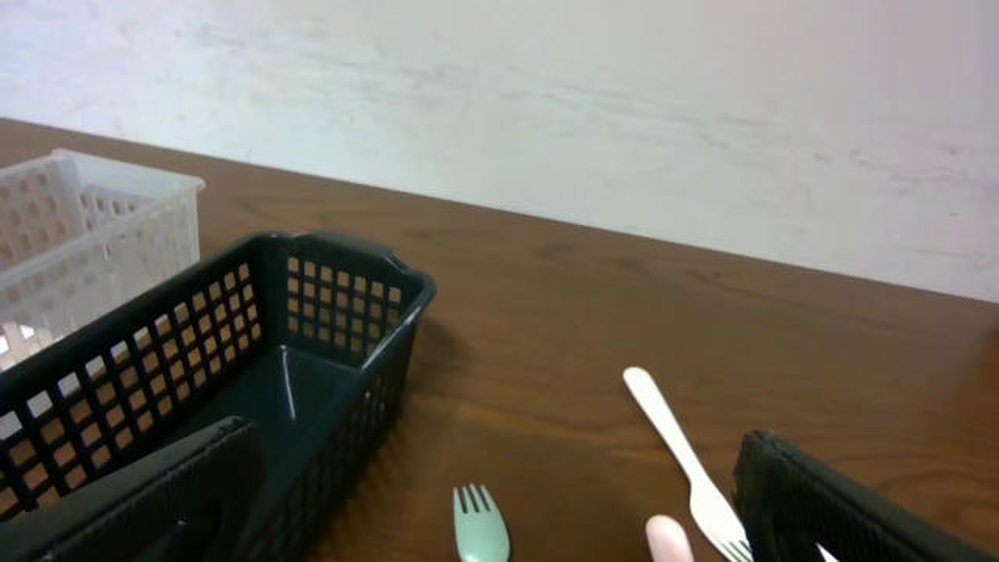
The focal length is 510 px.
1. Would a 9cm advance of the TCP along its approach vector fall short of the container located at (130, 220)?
Yep
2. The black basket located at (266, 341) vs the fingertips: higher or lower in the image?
Higher
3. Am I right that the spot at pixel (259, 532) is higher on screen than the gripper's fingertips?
Nope
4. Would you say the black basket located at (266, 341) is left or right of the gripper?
Left
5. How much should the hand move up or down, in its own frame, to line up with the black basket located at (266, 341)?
Down: 10.7cm
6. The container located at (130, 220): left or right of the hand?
Left
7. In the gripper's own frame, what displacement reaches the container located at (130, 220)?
Left: 21.5cm, down: 2.0cm, forward: 20.8cm
